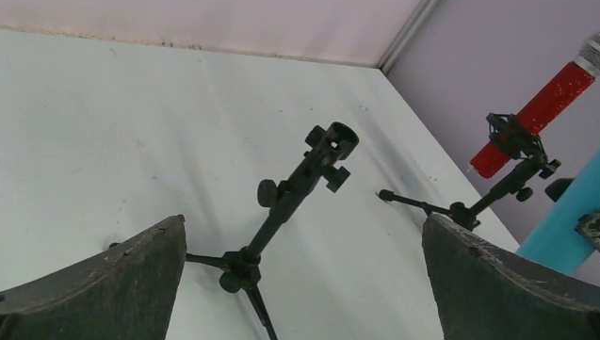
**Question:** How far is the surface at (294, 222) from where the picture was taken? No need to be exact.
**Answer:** It's about 508 mm away.

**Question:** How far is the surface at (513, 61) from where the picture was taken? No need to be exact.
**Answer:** It's about 755 mm away.

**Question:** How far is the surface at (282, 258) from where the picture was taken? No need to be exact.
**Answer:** It's about 463 mm away.

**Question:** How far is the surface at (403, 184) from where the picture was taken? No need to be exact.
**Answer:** It's about 671 mm away.

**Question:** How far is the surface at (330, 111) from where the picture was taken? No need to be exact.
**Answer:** It's about 717 mm away.

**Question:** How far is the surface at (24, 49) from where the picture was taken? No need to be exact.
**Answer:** It's about 496 mm away.

